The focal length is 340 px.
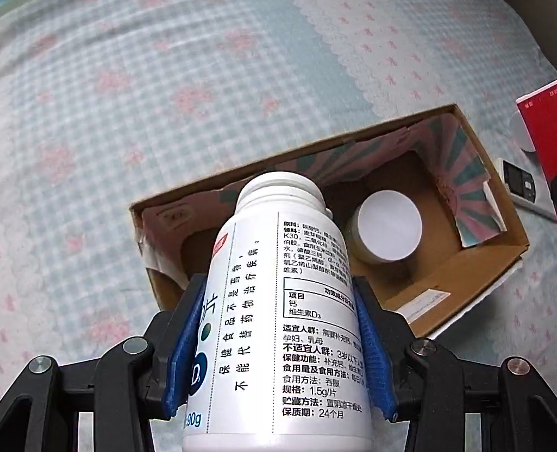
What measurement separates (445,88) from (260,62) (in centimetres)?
26.8

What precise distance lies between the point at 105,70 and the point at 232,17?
0.19m

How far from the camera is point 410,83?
41.0 cm

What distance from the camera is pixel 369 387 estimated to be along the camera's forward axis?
0.272 ft

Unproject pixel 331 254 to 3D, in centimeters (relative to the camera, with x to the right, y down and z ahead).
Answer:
(1.7, 0.9, 10.8)

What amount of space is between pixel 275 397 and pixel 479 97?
0.53 m

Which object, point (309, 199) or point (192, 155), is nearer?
point (309, 199)

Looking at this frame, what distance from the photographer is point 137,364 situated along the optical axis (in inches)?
2.90

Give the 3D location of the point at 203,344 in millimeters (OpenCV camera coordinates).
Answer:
(-21, 33, 88)

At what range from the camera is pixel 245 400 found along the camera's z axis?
0.232ft

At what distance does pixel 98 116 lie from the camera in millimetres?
345

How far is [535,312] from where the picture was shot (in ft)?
1.14

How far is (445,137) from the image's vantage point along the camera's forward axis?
1.051 ft

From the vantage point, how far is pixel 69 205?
1.037ft

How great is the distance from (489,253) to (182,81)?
1.309ft

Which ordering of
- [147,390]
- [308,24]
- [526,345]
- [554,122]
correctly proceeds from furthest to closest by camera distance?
[308,24] → [526,345] → [554,122] → [147,390]

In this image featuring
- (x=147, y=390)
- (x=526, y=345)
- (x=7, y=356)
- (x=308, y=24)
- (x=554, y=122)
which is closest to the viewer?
(x=147, y=390)

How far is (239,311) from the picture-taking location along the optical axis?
0.09 meters

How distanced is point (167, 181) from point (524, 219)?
466mm

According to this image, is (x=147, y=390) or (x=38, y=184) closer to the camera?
(x=147, y=390)

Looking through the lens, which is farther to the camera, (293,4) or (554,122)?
(293,4)

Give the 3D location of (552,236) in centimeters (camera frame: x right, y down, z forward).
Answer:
(40.9, 2.3, 38.2)

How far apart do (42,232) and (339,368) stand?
0.35m
